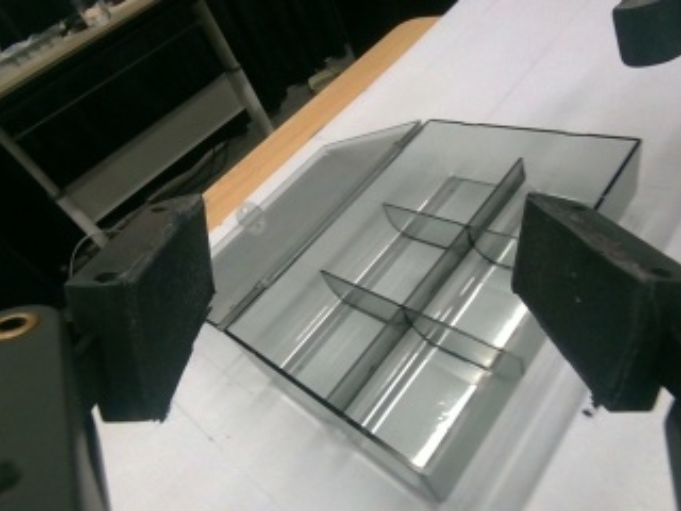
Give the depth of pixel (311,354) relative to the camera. 250 mm
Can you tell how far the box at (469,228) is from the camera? 245 mm
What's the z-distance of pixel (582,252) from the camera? 84 mm
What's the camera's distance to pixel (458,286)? 247 mm
